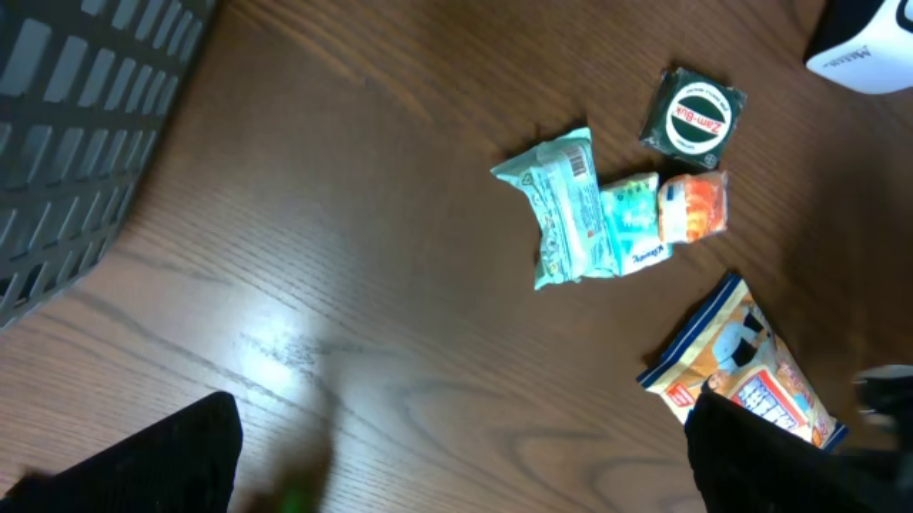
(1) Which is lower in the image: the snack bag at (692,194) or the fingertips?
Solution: The fingertips
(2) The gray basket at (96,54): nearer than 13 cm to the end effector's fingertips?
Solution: No
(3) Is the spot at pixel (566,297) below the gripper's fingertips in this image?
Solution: No
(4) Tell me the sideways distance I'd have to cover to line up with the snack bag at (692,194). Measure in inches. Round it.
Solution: 7 in right
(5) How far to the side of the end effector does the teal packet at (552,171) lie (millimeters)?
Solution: 70 mm right
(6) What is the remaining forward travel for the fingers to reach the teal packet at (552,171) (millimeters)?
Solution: 270 mm
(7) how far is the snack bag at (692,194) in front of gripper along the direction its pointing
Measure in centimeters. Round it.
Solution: 27 cm
